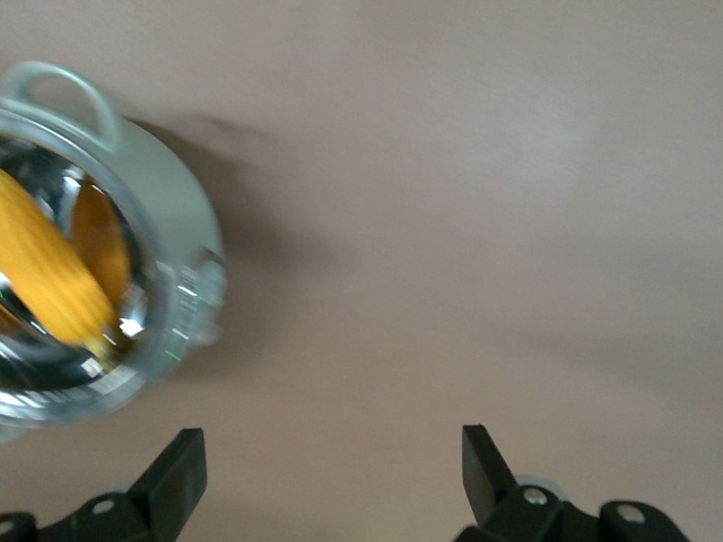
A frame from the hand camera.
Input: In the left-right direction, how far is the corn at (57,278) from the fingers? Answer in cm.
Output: Left 20.5 centimeters
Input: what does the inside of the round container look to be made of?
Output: shiny metal
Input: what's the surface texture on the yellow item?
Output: lengthwise ridges or rows
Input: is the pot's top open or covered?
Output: open, no opaque cover
